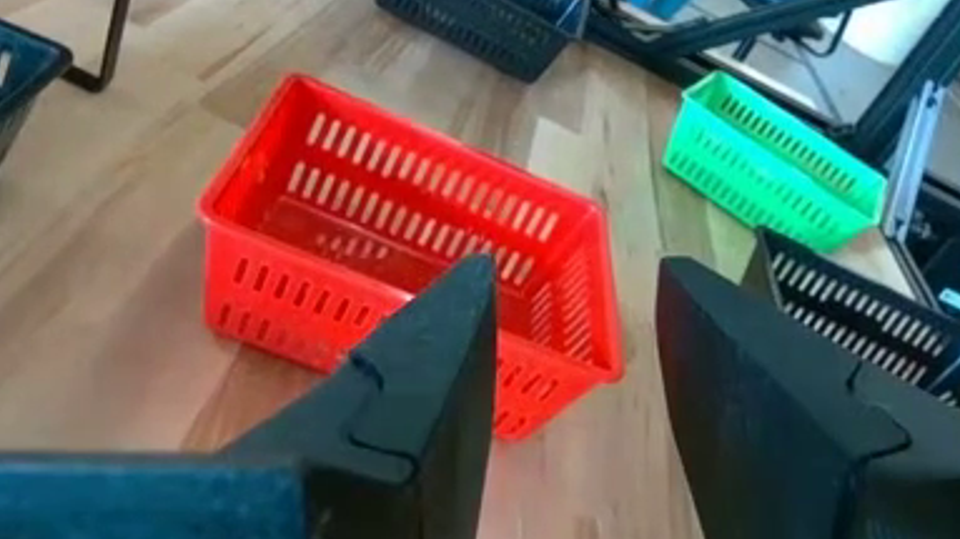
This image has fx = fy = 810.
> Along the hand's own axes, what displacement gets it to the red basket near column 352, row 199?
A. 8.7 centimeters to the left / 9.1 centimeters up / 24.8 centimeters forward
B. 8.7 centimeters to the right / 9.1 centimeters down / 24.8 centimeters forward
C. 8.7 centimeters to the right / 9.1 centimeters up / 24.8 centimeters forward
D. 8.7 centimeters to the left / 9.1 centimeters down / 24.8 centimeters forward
D.
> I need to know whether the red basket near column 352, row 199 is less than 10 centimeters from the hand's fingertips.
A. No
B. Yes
A.
